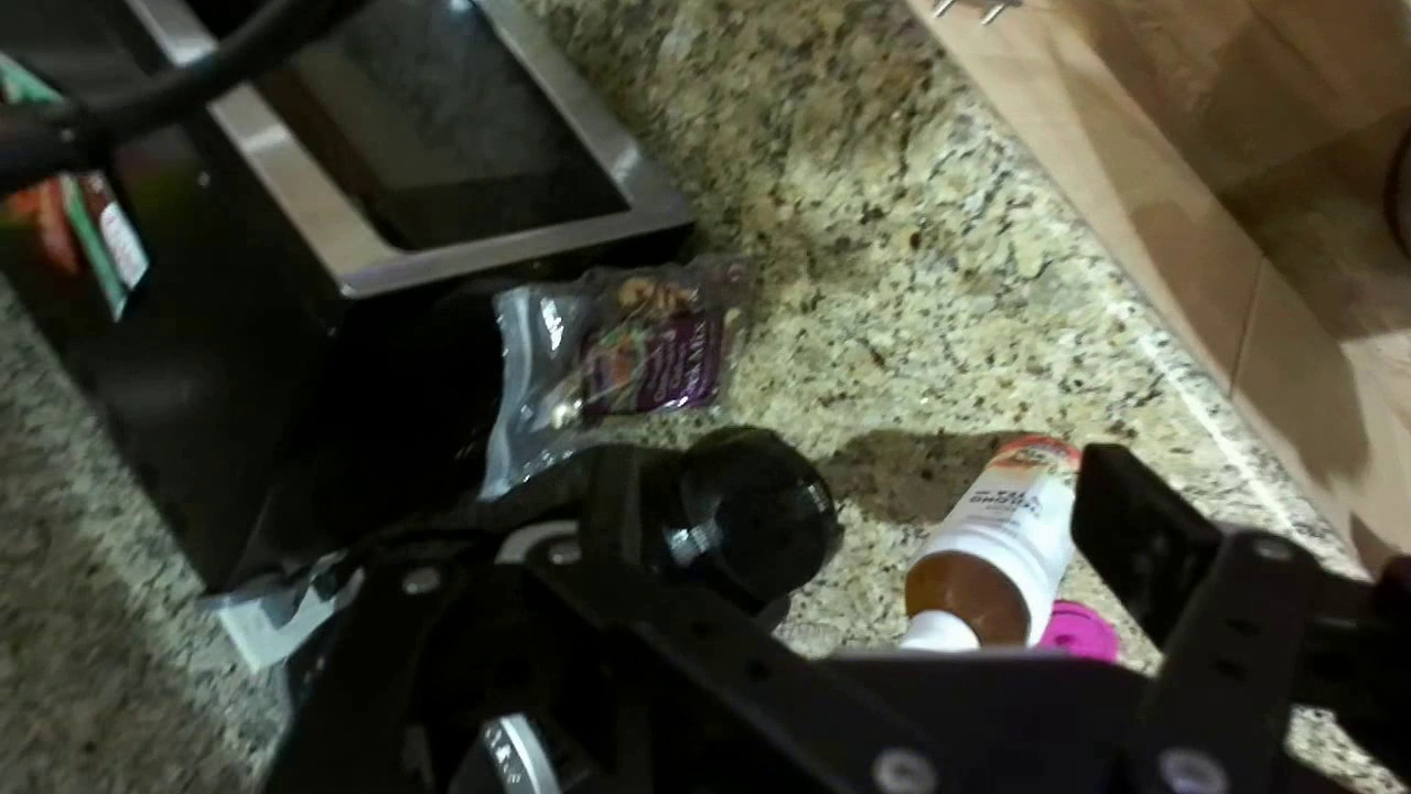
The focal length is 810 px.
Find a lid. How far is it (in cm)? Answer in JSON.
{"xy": [938, 632], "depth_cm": 34.1}
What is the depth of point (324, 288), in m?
0.359
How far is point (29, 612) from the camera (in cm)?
57.1
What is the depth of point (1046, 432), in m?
0.502
